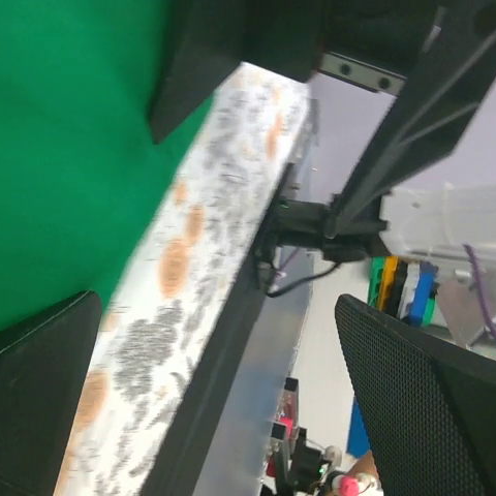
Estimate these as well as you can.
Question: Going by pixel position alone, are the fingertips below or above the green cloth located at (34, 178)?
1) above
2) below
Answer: 2

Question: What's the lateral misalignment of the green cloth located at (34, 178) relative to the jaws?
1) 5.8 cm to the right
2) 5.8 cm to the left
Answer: 2

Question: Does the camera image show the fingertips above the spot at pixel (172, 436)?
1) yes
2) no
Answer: 1

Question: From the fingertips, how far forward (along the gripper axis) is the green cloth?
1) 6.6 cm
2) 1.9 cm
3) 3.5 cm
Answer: 2

